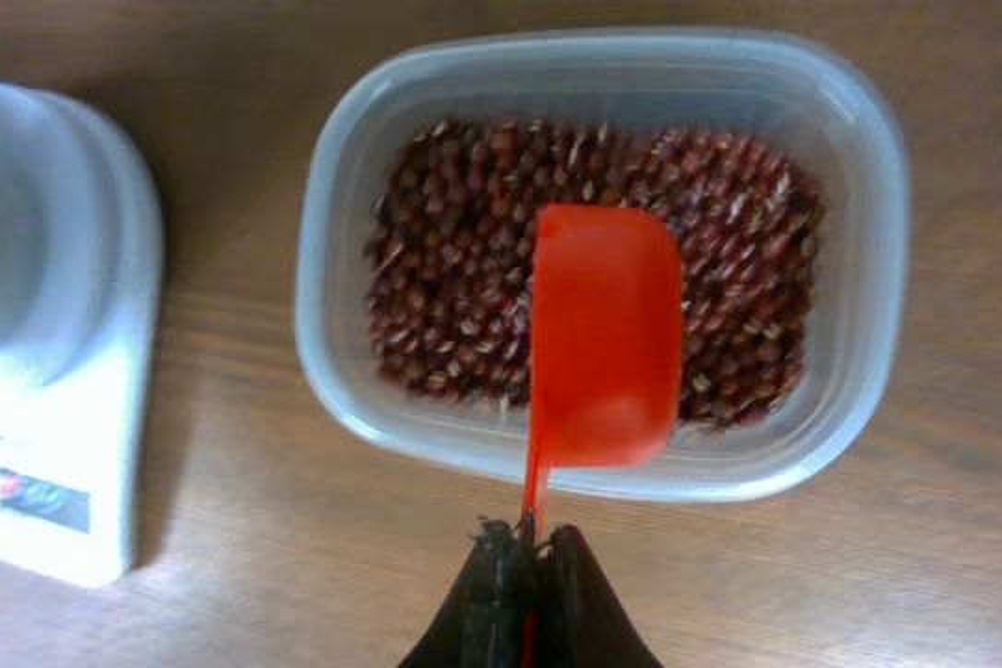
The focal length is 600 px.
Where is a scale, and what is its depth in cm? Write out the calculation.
Pixel: (58, 247)
Edge pixels: (58, 95), (58, 578)
Apparent size = 578 - 95 = 483 px
Physical size ≈ 22.3 cm
Depth = focal length * physical size / apparent size = 600 * 22.3 / 483 = 27.7 cm
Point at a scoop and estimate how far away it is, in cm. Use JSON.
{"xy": [607, 323], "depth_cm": 10.4}
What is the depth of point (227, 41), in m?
0.286
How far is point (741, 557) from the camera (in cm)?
21.4
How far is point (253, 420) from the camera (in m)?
0.272
